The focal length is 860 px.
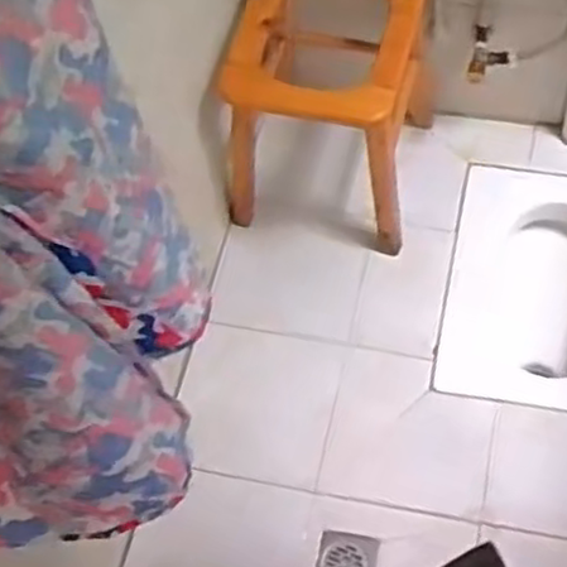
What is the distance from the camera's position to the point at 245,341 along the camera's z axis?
4.994ft

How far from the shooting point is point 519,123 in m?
1.659

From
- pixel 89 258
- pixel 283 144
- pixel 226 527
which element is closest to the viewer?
pixel 89 258

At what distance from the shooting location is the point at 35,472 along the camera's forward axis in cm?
77.2

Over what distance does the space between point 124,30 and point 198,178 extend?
1.152 ft

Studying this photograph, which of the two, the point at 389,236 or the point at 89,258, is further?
the point at 389,236

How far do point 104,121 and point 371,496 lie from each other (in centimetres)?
86.0

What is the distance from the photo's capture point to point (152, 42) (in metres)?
1.265

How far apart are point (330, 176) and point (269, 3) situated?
0.364 metres

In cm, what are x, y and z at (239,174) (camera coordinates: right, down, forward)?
(-7.7, -19.2, 156.4)

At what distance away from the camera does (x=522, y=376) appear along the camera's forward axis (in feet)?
5.218

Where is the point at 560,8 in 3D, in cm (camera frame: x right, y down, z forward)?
(47.1, -46.8, 147.9)

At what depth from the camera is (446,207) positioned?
166.1cm

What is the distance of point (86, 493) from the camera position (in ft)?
2.571

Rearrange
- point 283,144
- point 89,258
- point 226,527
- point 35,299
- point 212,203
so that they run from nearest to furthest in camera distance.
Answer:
point 35,299 → point 89,258 → point 226,527 → point 212,203 → point 283,144

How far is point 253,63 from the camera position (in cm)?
149.8

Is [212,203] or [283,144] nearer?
[212,203]

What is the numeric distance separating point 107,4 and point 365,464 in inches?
31.55

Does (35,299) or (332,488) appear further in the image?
(332,488)

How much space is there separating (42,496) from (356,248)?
3.252ft

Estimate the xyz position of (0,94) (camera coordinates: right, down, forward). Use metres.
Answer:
(-0.198, -0.132, 0.632)

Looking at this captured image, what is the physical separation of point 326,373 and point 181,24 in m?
0.606

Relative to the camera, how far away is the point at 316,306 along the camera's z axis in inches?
65.12
